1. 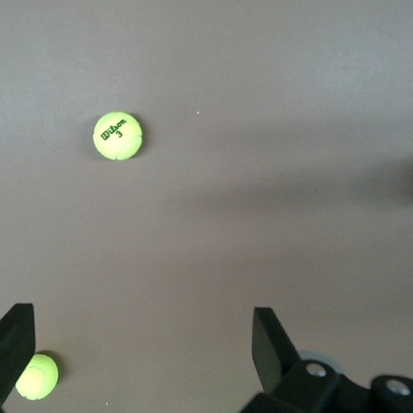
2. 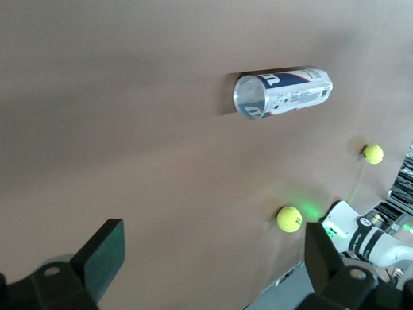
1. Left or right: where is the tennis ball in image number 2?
Right
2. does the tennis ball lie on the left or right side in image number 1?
Left
